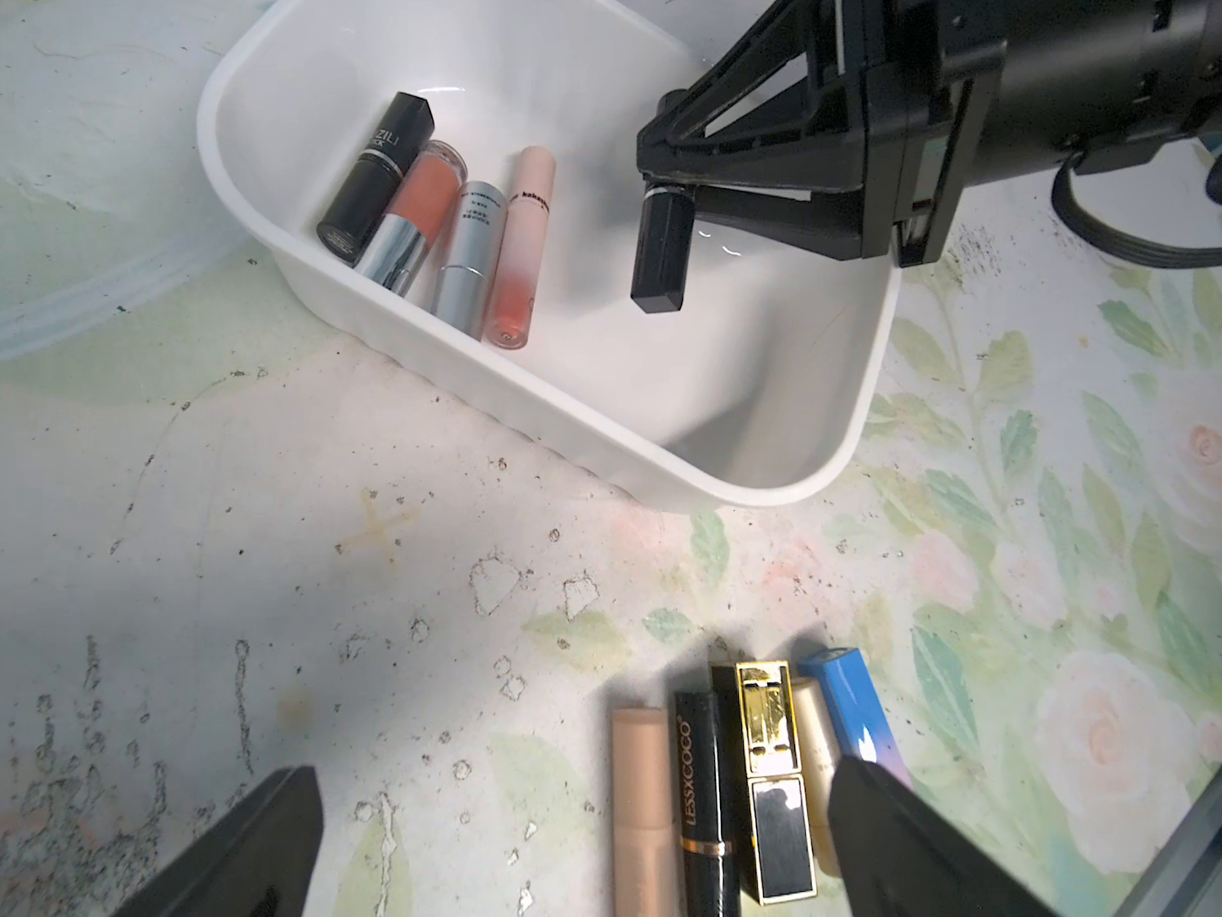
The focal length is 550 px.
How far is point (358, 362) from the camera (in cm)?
22.9
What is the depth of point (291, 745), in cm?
18.8
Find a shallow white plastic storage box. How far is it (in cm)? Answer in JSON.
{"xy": [708, 404], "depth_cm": 25.9}
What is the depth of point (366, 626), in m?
0.204
